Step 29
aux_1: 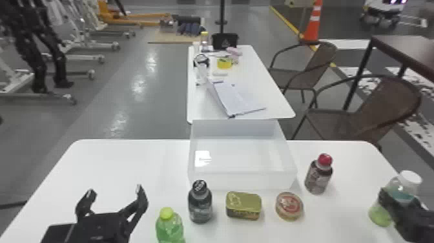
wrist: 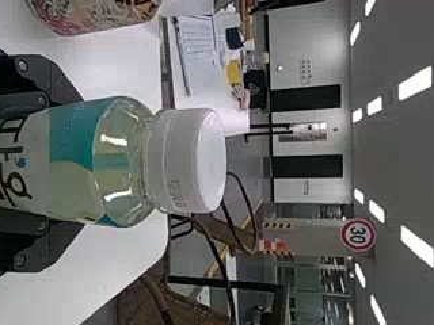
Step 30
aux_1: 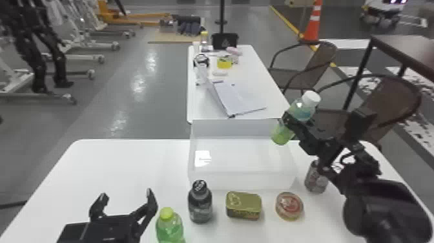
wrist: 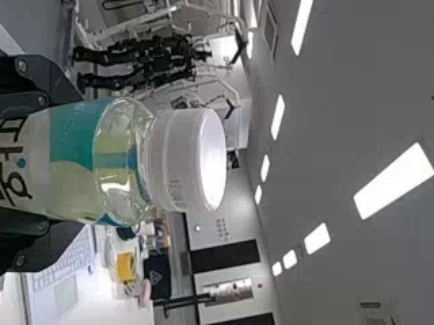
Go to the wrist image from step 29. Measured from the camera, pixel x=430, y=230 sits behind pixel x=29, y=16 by 12 feet.
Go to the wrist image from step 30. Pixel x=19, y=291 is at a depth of 2 feet.
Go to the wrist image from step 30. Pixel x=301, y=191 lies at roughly 17 feet from the camera.
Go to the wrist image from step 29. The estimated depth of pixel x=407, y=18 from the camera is 15 feet.
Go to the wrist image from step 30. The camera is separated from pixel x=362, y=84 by 9 feet.
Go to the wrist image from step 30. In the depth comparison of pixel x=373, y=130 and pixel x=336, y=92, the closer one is pixel x=373, y=130.
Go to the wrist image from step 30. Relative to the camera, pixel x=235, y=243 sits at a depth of 30 feet.
